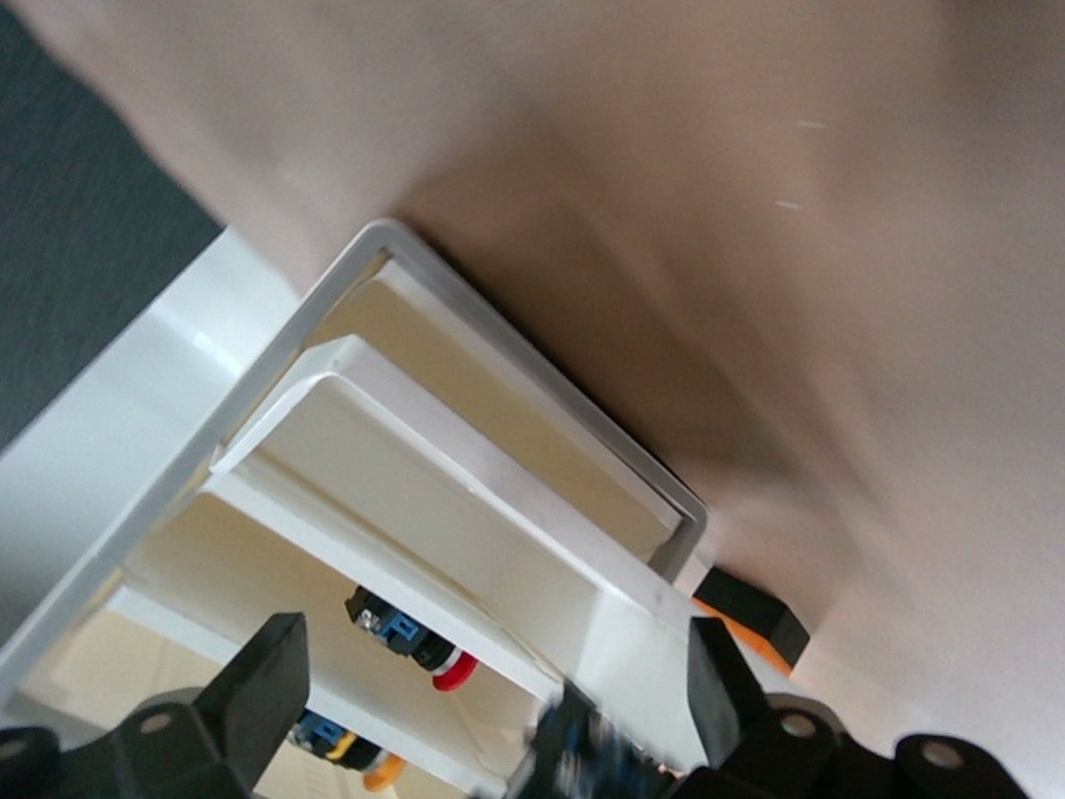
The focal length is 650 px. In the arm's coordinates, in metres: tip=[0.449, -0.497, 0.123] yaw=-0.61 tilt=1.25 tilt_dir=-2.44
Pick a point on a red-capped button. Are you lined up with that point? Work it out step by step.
Red-capped button: at (436, 669)
Going straight down, the gripper lands at: (761, 282)
Error right in the image ≈ -0.027 m
Error up in the image ≈ -0.220 m
Image right, in the arm's axes = (cos(yaw), sin(yaw)) = (cos(-0.61), sin(-0.61)) = (0.820, -0.573)
Image up, in the arm's axes = (-sin(yaw), cos(yaw)) = (0.573, 0.820)
Move = error right × image right + error up × image up = -0.027 × (0.820, -0.573) + (-0.220) × (0.573, 0.820) = (-0.148, -0.165) m
Goal = tip + move = (0.449, -0.497) + (-0.148, -0.165) = (0.301, -0.662) m
Distance to move = √((-0.148)² + (-0.165)²) = 0.222 m
Lined up (within 0.02 m)? 0.222 ≥ 0.02, so no
